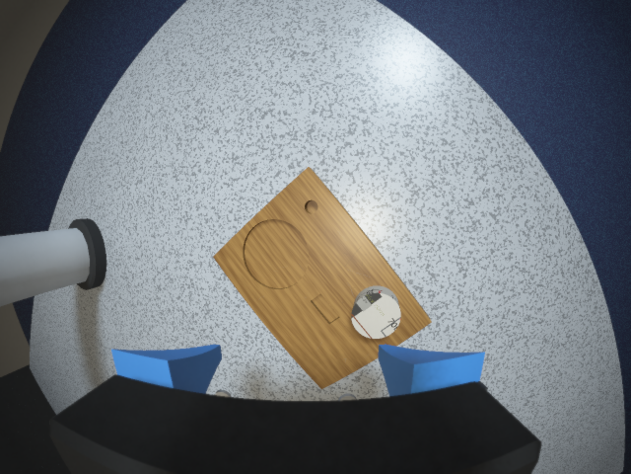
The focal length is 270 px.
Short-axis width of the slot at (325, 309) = 1.0 centimetres
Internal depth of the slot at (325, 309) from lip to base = 0.3 centimetres
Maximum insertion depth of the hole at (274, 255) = 0.3 centimetres
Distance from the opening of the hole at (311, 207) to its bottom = 0.7 centimetres
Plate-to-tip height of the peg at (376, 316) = 1.7 centimetres
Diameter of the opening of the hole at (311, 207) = 0.9 centimetres
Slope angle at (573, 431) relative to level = 0°
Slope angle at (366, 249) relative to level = 1°
